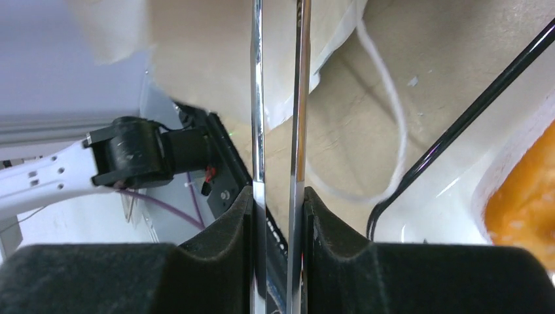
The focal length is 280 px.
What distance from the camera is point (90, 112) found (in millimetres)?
625

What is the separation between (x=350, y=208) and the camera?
25.6 centimetres

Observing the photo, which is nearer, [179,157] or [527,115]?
[527,115]

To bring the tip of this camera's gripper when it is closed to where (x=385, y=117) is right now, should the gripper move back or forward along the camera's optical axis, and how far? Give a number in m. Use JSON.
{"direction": "forward", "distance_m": 0.064}

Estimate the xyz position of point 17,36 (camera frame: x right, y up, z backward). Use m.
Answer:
(-0.418, 0.195, -0.440)

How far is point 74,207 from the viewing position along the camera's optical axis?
2280 millimetres

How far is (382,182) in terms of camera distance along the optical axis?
0.226 m

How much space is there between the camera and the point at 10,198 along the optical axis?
0.309m

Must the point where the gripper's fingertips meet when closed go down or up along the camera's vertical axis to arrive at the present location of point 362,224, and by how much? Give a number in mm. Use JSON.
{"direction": "down", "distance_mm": 40}

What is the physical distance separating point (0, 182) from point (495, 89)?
45.9cm

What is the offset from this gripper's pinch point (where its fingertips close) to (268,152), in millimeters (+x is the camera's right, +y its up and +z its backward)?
(-16, 25, -186)

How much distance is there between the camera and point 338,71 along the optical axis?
0.784 ft

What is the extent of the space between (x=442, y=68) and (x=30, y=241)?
2.890 meters

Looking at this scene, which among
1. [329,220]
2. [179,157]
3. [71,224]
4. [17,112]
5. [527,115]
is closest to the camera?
[329,220]

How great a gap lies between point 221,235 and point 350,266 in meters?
0.048

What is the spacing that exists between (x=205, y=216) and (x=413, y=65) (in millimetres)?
412

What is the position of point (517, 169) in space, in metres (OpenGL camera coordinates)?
(0.105, -0.004, -0.125)

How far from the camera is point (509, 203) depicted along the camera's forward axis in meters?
0.129

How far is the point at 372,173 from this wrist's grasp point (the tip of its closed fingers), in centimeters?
11.1

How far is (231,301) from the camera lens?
6.8 cm

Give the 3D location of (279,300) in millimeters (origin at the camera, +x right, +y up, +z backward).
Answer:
(-5, -180, -362)

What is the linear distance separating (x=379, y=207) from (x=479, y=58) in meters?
0.114

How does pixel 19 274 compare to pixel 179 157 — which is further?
pixel 179 157

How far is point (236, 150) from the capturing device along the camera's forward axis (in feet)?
1.292

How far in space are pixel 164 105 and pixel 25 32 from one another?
22.8cm

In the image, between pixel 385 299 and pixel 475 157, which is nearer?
pixel 385 299

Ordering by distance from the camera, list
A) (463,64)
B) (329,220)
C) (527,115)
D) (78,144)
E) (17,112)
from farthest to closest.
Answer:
(17,112) > (78,144) > (463,64) > (527,115) > (329,220)
